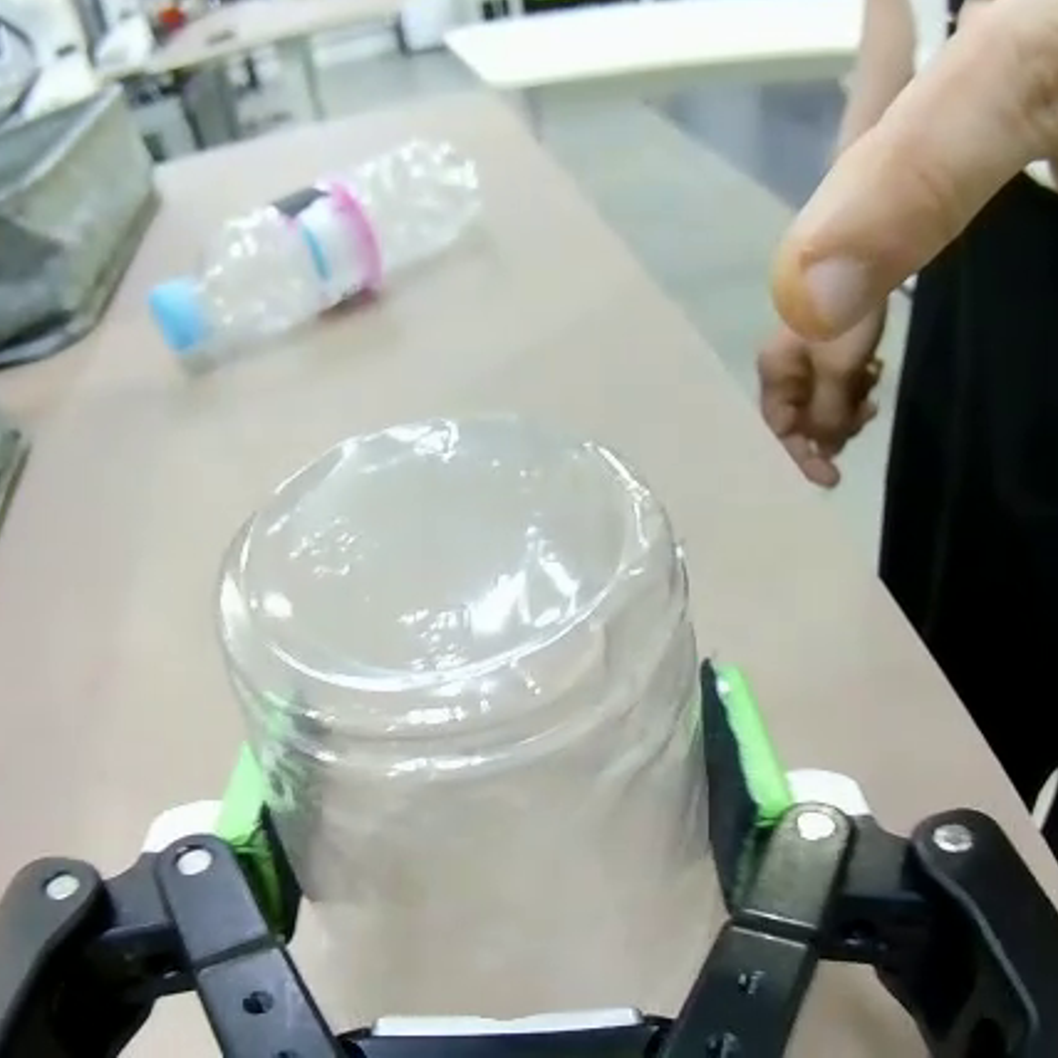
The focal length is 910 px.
Give me the width of the bottle at pixel (323,246), please. No need to be exact.
Maybe 5 cm.
